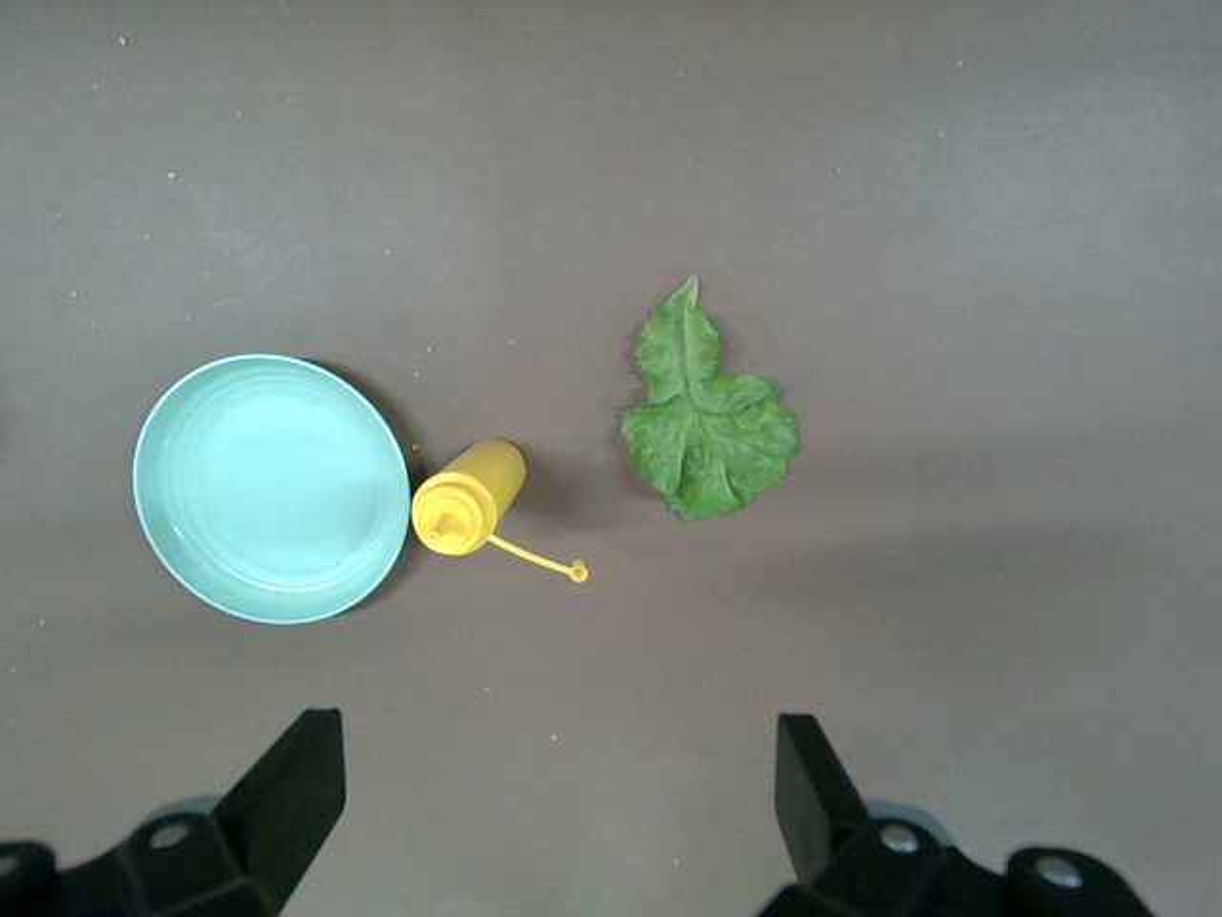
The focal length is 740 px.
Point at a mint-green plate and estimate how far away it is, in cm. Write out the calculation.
Pixel: (270, 486)
Endpoints: (271, 356), (271, 623)
Apparent size = 623 - 356 = 267 px
Physical size ≈ 19.7 cm
Distance = focal length * physical size / apparent size = 740 * 19.7 / 267 = 54.6 cm
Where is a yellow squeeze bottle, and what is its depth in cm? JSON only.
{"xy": [466, 503], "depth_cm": 39.9}
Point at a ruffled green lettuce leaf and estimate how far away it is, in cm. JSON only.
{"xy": [701, 409], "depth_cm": 52.9}
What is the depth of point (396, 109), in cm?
50.1
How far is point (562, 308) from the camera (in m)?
0.527
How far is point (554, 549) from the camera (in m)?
0.562
